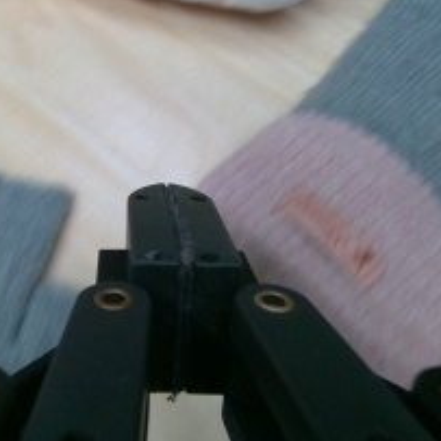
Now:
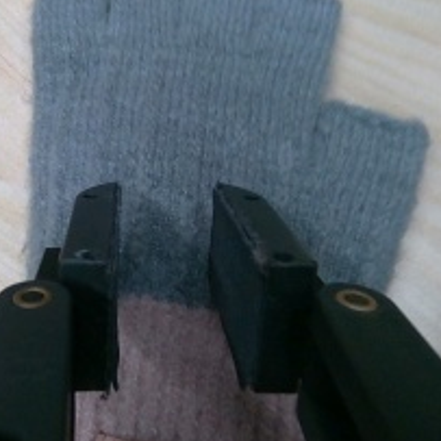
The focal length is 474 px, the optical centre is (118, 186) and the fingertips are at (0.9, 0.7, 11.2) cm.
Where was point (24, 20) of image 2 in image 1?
[161, 55]
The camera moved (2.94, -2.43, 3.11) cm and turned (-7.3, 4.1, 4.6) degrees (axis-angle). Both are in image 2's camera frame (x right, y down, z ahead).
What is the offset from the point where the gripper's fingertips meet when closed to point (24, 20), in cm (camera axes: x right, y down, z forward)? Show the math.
Match in image 1: (161, 55)
Lens distortion: small
Corrected for the turn = (161, 55) rotated by (7.3, -4.1, -4.6) degrees = (115, -14)
Shift in x = 115 - 24 = 91 px
Pixels from centre = 115 - 118 = -3 px
Depth = (focal length × move right - pixels from centre × move ahead) / shift = (474 × 2.94 - (-3) × 3.11) / 91 = (1393.56 - (-9.33)) / 91 = 1402.89 / 91 = 15.4 cm
Right of the camera = (x - centre x) × depth / focal length = (24 - 118) × 15.4 / 474 = -3.1 cm
Down from the camera = (y - centre y) × depth / focal length = (20 - 186) × 15.4 / 474 = -5.4 cm
Offset = (right, down, depth) - fingertips = (-3.1, -5.4, 15.4) - (0.9, 0.7, 11.2) = (-4.0, -6.1, 4.2) cm
Between the fingers? no
